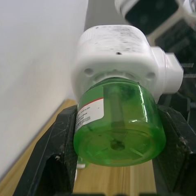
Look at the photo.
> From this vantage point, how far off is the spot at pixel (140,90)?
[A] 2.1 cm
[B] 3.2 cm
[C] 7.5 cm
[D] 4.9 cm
[C] 7.5 cm
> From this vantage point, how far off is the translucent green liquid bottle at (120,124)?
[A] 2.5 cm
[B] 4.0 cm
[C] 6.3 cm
[C] 6.3 cm
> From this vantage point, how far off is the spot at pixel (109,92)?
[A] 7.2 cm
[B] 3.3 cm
[A] 7.2 cm
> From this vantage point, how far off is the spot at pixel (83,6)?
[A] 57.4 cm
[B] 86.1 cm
[A] 57.4 cm
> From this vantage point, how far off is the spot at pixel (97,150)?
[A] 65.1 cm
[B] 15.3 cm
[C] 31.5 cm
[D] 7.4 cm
[D] 7.4 cm
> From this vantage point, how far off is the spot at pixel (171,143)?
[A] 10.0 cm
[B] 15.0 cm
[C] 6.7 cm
[C] 6.7 cm
